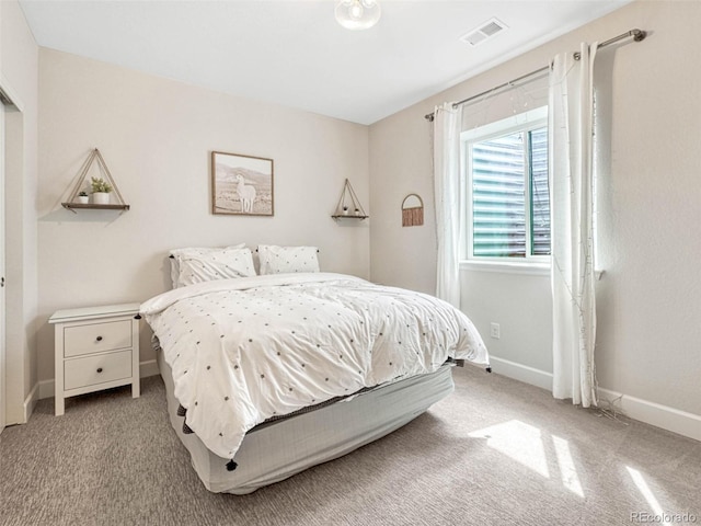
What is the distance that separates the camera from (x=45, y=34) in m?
2.39

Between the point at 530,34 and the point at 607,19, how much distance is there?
44 cm

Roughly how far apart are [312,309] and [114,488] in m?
1.16

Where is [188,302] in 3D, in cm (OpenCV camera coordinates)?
(-98, 24, 212)

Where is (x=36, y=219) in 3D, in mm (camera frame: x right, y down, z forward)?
(-2263, -312, 2523)

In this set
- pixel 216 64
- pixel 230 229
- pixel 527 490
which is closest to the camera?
pixel 527 490

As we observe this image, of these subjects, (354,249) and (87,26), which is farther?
(354,249)

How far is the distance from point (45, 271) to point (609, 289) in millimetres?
3907

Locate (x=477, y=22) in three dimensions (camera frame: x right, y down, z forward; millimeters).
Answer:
(832, -1582, 2303)

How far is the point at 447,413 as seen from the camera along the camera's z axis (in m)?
2.20

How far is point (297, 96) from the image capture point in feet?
11.3

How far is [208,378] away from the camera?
131cm

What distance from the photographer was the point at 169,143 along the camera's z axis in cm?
304

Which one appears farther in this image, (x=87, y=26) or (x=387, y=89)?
(x=387, y=89)

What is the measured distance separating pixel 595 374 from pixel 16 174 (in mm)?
3858

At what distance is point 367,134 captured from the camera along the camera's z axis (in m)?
4.27

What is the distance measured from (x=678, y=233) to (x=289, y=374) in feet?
7.33

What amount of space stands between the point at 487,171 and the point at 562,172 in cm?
87

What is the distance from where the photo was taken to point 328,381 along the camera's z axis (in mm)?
1561

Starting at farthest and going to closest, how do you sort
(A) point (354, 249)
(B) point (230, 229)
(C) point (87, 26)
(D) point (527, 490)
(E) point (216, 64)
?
(A) point (354, 249) → (B) point (230, 229) → (E) point (216, 64) → (C) point (87, 26) → (D) point (527, 490)

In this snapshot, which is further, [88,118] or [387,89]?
[387,89]

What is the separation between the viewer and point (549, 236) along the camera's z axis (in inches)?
105

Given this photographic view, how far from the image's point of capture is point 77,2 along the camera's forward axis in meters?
2.10
